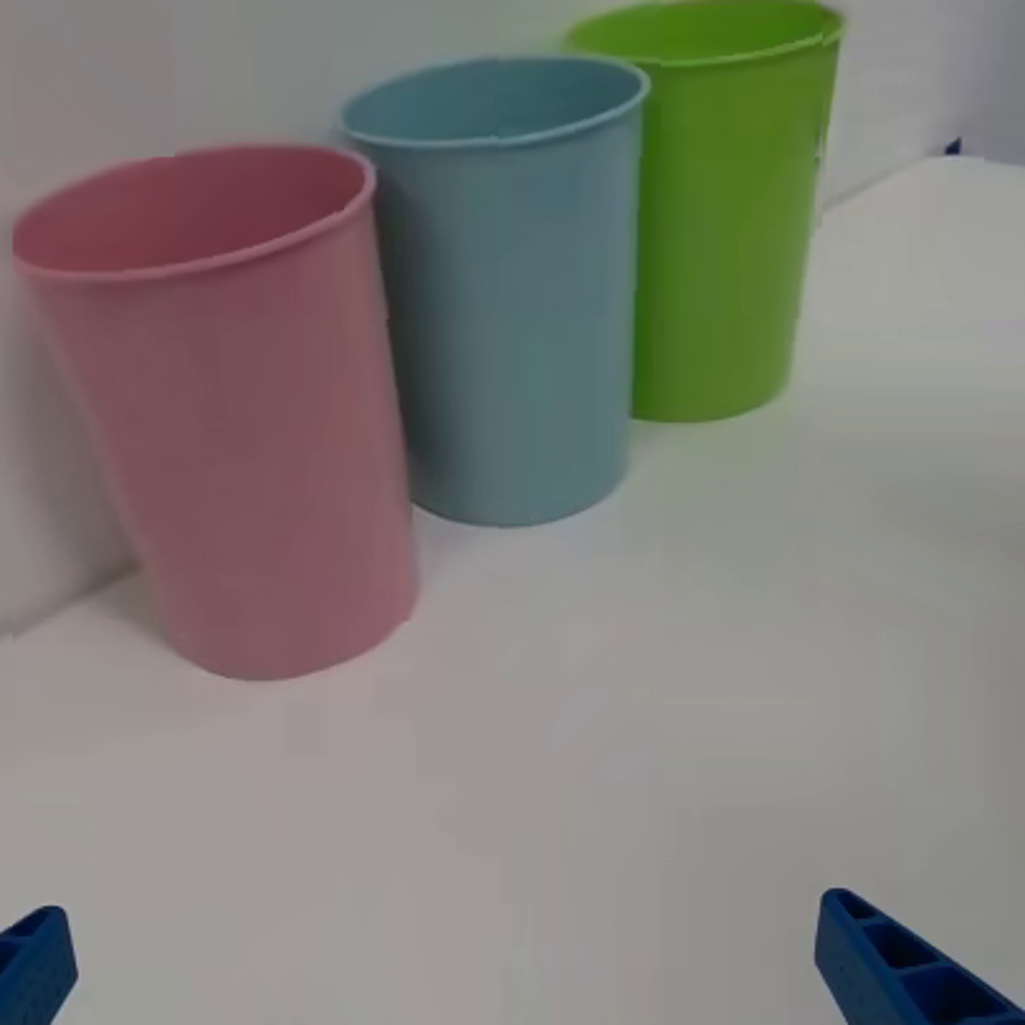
| width of the pink bin @ (231,358) | 14.0 cm. |
| physical length of the pink bin @ (231,358) | 26.4 cm. |
| greater camera distance (the pink bin @ (231,358), the lime green bin @ (737,117)) | The lime green bin. |
| Distance (the pink bin @ (231,358), the lime green bin @ (737,117)) | 33.3 cm. |
| distance camera to the light blue bin @ (507,229) | 48.3 cm. |
